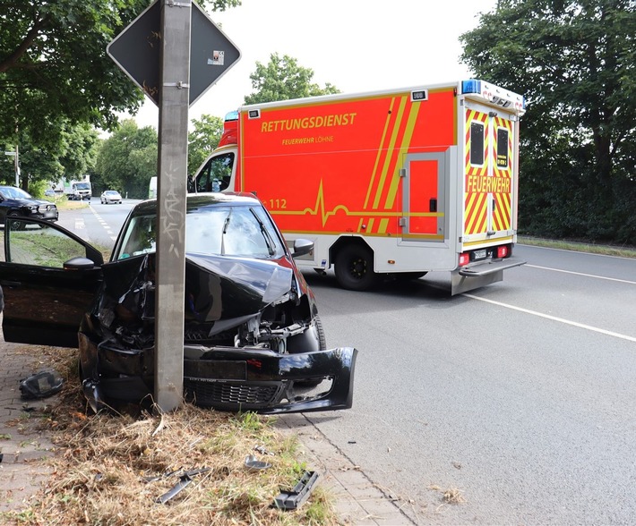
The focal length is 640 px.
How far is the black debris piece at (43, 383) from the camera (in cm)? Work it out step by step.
Edges: (19, 390), (62, 379)
Physical span ≈ 34.8 cm
Span in the image = √((62 − 19)² + (390 − 379)²) = 44 px
Depth = focal length × physical span ÷ span in the image = 640 × 34.8 ÷ 44 = 506.2 cm
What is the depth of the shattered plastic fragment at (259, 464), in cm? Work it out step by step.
Edges: (246, 456), (270, 467)
Physical span ≈ 14.2 cm
Span in the image = √((270 − 246)² + (467 − 456)²) = 26 px
Depth = focal length × physical span ÷ span in the image = 640 × 14.2 ÷ 26 = 349.5 cm
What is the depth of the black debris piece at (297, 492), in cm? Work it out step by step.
Edges: (272, 506), (319, 475)
Physical span ≈ 27.9 cm
Span in the image = √((319 − 272)² + (506 − 475)²) = 56 px
Depth = focal length × physical span ÷ span in the image = 640 × 27.9 ÷ 56 = 318.9 cm
